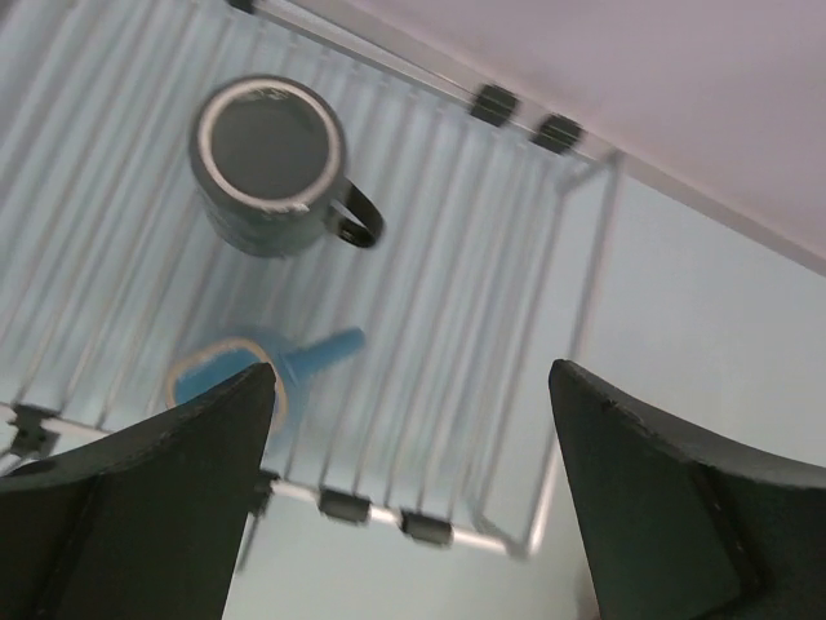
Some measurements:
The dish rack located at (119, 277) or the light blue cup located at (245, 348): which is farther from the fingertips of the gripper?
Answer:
the dish rack
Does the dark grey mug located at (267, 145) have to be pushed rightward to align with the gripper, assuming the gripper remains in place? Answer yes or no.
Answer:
yes
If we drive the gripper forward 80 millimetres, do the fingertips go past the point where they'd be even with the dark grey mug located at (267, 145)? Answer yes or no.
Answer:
no
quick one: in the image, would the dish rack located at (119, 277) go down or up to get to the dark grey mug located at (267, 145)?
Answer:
up
